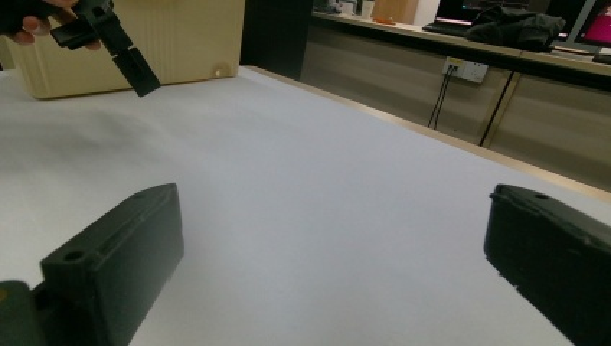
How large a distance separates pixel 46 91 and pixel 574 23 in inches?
70.36

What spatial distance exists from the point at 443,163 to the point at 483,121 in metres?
1.168

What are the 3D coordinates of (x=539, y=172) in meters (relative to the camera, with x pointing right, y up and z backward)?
(0.321, 0.002, -0.423)

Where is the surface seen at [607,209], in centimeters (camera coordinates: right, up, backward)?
(32.9, -3.9, -33.8)

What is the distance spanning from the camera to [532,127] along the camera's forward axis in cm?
126.1

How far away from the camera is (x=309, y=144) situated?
0.388 meters

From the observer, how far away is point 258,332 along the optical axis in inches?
6.87

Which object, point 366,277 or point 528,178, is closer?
point 366,277

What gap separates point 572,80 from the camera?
1135mm

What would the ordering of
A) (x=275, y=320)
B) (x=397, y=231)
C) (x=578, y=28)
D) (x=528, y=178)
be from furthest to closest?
1. (x=578, y=28)
2. (x=528, y=178)
3. (x=397, y=231)
4. (x=275, y=320)

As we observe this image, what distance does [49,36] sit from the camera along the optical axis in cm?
37.4

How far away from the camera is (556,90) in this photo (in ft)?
3.864

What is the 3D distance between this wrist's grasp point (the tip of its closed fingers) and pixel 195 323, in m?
0.120

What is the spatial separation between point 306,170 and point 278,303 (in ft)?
0.539

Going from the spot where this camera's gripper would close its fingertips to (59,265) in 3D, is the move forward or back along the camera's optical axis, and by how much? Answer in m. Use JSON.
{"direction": "back", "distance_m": 0.059}

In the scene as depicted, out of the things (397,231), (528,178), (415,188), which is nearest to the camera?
(397,231)

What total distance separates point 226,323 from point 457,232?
20.5 cm

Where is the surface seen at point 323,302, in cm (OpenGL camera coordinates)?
(1.2, -8.1, -19.6)

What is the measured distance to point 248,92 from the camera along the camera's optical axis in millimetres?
532

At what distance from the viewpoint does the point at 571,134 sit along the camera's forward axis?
1.195 meters

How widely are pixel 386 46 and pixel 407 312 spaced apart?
152.2 cm

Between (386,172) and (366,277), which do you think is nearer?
(366,277)

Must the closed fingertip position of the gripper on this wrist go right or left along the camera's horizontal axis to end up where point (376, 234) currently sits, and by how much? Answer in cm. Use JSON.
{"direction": "right", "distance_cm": 5.1}

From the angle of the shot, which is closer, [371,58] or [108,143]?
[108,143]

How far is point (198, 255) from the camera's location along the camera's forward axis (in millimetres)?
217

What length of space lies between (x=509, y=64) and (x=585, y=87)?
261mm

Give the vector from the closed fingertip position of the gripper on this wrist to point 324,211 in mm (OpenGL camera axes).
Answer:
(9, -25, -165)
